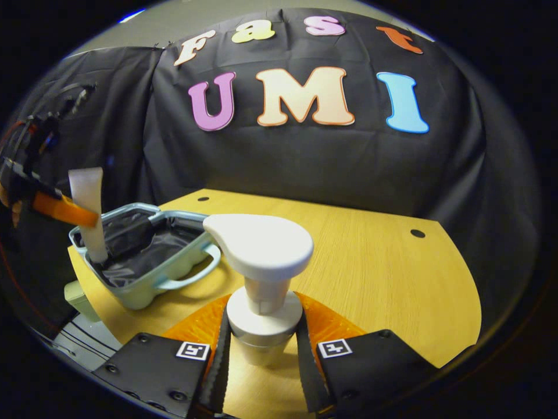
Which one is less deep in the scene, the suitcase at column 170, row 272 or the white pump bottle at column 259, row 256? The white pump bottle
What distance is the point at column 257, row 196 from the camera at (m)? 0.829 meters
What's the z-distance of the point at column 196, row 176 from the camera (m)? 0.893 meters
Which is further off, the point at column 193, row 114 or the point at column 130, row 199? The point at column 130, row 199
Range to the point at column 217, row 183 (m)? 0.864 meters
Check whether the distance from the camera to the point at column 143, row 159 is below 0.66 meters. (yes/no) No
dist the suitcase at column 170, row 272 to the white pump bottle at column 259, row 256 (m)? 0.314 meters
